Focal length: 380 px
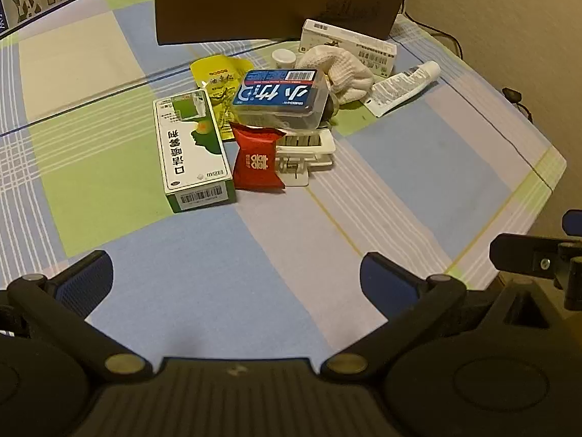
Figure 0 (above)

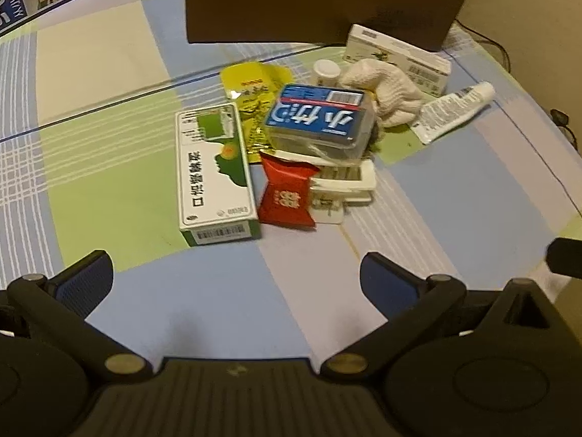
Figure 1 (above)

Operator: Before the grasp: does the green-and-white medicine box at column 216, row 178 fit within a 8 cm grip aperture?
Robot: Yes
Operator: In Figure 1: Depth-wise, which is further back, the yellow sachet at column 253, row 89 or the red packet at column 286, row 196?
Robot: Probably the yellow sachet.
